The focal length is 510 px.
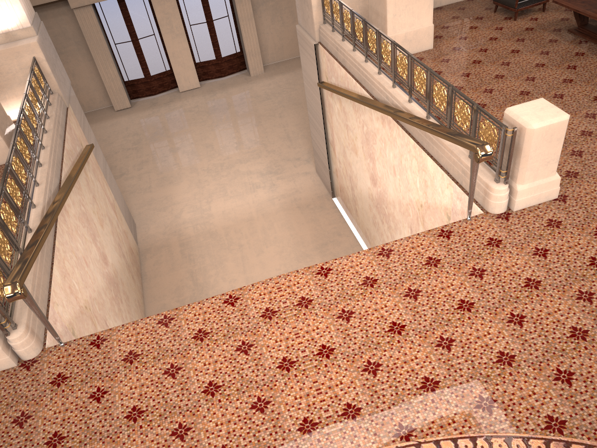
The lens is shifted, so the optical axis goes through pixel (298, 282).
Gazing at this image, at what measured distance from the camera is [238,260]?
30.4 ft

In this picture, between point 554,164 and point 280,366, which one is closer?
point 280,366

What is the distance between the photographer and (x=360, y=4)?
7.97 metres

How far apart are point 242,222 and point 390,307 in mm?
6449

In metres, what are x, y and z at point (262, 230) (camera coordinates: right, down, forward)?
(-0.68, -1.01, 9.80)

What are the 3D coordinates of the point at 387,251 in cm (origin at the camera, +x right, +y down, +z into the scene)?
(78, -28, 449)

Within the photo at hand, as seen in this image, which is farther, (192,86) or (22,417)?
(192,86)

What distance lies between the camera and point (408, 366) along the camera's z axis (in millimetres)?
3614

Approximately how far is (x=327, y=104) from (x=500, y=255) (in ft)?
17.6

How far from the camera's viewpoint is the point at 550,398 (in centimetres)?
329

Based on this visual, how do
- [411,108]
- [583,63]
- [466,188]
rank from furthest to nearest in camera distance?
[583,63], [411,108], [466,188]

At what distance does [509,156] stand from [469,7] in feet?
17.3

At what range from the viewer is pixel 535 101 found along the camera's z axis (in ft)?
14.2

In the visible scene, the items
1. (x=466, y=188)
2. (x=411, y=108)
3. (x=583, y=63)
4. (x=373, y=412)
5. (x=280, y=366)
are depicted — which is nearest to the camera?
(x=373, y=412)

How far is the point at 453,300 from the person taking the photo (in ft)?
13.1

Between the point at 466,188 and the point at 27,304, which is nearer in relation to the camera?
the point at 27,304

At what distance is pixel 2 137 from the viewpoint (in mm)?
6510

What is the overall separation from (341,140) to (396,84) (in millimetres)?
2585

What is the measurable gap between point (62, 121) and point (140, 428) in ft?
17.6

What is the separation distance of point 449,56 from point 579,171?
3.09m

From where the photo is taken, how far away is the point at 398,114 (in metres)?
5.35

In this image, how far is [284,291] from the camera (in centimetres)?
432

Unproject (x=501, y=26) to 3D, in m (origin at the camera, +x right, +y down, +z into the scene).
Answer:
(2.98, -3.77, 7.56)
